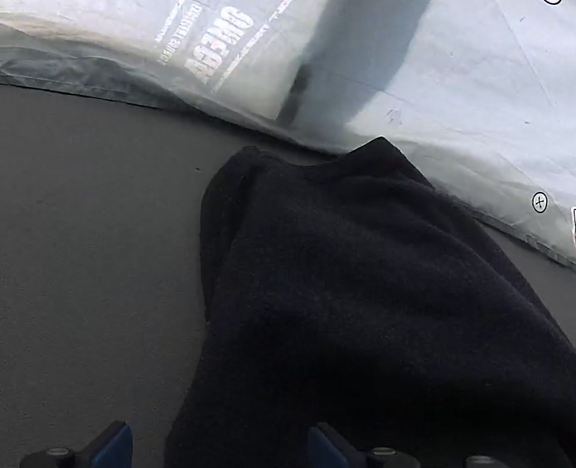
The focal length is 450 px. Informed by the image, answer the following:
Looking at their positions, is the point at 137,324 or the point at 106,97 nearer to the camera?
the point at 137,324

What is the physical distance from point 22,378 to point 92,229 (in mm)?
121

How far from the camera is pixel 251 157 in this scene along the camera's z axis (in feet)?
1.239

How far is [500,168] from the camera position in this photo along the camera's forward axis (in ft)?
1.684

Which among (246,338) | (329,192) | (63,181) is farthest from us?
(329,192)

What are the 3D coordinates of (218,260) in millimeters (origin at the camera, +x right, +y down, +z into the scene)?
(-45, 17, 292)

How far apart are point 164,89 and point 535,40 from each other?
37.8 centimetres

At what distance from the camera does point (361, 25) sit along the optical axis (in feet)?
1.266

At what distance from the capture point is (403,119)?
1.517 ft

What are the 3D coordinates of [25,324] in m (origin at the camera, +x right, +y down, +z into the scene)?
(-0.148, 0.047, 0.221)

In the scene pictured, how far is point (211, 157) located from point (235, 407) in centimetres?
25.8

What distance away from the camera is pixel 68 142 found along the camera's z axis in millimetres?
348

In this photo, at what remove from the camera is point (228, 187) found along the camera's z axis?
1.132 ft

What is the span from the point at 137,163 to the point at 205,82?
0.129 metres

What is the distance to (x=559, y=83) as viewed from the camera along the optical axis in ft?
1.353

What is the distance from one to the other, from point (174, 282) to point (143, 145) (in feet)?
0.507

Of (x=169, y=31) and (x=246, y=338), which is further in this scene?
(x=169, y=31)

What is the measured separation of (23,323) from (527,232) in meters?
0.587

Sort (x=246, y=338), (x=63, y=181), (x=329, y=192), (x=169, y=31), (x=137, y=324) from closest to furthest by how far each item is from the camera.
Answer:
1. (x=246, y=338)
2. (x=137, y=324)
3. (x=63, y=181)
4. (x=329, y=192)
5. (x=169, y=31)

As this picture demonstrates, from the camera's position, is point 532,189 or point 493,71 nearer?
point 493,71

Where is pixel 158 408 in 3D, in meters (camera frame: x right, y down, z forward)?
(-0.068, 0.092, 0.220)

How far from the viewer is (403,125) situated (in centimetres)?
46.8

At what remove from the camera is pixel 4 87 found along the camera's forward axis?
1.242 feet
